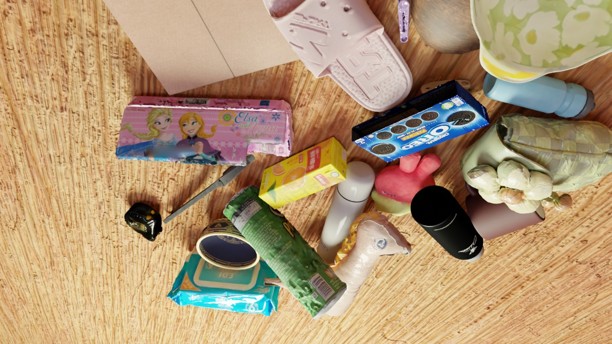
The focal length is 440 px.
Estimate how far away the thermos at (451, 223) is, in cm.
68.1
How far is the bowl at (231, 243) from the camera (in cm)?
78.9
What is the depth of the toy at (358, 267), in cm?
71.7
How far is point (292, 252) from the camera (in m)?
0.65
